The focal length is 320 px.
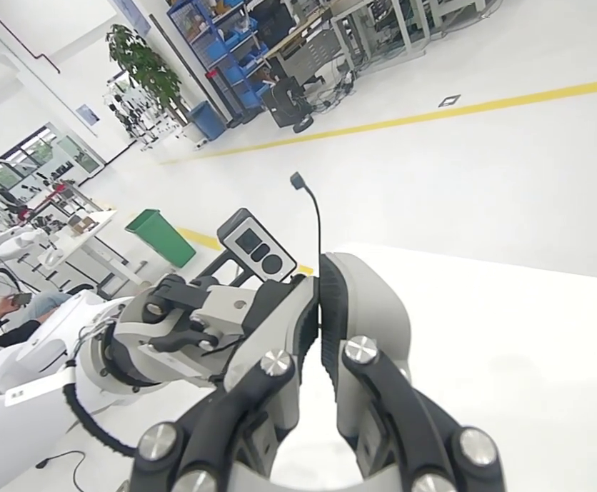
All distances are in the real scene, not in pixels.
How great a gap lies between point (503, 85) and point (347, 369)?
256.5cm

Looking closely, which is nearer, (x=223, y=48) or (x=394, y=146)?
(x=394, y=146)

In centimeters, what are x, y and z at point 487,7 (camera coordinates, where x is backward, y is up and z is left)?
(-305.2, 218.0, -176.1)

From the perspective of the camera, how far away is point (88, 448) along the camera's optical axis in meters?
1.672

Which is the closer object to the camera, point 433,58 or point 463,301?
point 463,301

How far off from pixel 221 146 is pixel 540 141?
416.8 centimetres

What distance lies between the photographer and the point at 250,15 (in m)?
4.237

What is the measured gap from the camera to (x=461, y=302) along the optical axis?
410mm

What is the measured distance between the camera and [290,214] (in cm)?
233.5

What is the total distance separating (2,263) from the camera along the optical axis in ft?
7.013

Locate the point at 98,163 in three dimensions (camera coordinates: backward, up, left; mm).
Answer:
(-5899, 1375, 3441)

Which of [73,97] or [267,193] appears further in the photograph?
[73,97]

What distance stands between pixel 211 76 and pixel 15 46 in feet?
10.515

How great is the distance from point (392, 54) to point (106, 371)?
13.342ft

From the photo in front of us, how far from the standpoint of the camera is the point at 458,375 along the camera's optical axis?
342 mm

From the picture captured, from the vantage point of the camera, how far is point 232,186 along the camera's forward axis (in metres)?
3.423

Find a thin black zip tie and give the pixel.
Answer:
[316, 220]

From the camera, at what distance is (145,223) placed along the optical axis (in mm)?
2453
